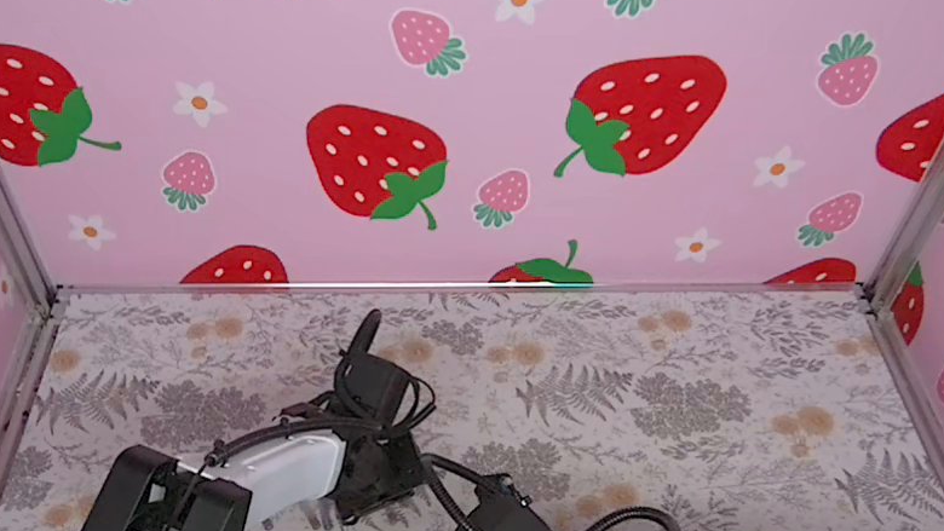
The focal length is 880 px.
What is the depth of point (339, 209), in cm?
117.4
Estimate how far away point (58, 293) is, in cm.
127.0
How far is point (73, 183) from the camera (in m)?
1.131
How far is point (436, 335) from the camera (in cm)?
119.5
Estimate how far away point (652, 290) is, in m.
1.243
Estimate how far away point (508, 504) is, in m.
0.692
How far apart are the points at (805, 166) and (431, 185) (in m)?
0.478
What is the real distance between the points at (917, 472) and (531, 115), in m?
0.629
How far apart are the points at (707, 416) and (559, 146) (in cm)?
38.5
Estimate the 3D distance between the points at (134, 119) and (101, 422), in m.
0.376
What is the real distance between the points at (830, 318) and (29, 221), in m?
1.098
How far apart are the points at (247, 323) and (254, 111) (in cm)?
28.6
